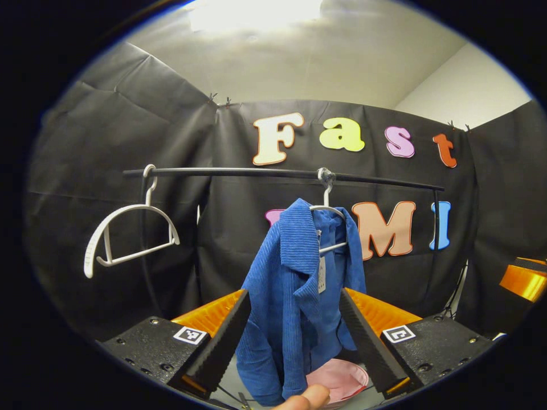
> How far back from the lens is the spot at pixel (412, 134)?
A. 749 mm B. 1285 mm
A
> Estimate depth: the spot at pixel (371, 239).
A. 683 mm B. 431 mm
A
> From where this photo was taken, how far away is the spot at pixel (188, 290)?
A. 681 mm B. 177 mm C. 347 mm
A
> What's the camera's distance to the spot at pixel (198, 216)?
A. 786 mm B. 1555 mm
A
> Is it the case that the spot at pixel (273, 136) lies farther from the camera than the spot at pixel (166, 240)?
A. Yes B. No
A
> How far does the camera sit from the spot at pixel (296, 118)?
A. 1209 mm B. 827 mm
B
